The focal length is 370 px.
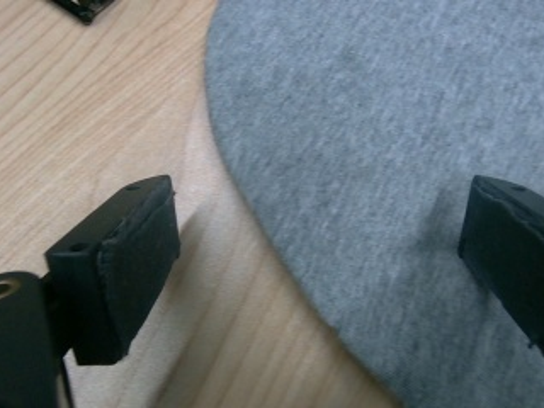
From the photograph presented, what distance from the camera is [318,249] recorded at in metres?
0.102

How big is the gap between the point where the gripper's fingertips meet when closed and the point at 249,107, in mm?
41

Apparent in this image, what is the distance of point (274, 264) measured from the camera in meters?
0.101

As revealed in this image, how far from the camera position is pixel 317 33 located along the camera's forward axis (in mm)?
128

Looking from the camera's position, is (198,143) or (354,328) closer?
(354,328)

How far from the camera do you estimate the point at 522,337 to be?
0.091m

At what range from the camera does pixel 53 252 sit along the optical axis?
6.3cm

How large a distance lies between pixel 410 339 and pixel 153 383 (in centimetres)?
6.5

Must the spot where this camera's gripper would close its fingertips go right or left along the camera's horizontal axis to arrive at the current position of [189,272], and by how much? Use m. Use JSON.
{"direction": "left", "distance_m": 0.039}

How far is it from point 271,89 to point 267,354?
8.0cm

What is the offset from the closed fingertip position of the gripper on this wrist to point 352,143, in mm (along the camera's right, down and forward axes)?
(8, -21, 2)

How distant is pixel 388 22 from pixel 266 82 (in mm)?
50

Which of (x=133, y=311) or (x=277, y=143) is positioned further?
(x=277, y=143)

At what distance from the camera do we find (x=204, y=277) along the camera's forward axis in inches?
3.96

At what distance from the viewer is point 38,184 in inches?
4.39

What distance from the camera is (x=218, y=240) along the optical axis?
10.4cm

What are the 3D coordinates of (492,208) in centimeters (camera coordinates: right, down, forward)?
(4.9, 0.1, 7.8)

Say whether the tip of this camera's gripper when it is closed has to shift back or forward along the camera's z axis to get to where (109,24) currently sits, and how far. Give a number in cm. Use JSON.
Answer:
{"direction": "forward", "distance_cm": 2.2}

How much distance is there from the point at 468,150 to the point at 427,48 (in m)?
0.041

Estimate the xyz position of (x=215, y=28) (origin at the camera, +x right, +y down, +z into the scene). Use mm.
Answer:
(-20, -62, 130)

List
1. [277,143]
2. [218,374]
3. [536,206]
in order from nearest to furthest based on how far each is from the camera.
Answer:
1. [536,206]
2. [218,374]
3. [277,143]

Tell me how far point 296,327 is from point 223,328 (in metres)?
0.019

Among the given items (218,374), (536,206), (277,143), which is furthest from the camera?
(277,143)

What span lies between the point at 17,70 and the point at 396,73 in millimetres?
126

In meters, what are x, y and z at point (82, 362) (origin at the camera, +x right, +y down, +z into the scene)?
(-0.035, 0.029, 0.069)

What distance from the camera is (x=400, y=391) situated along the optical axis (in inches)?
3.49
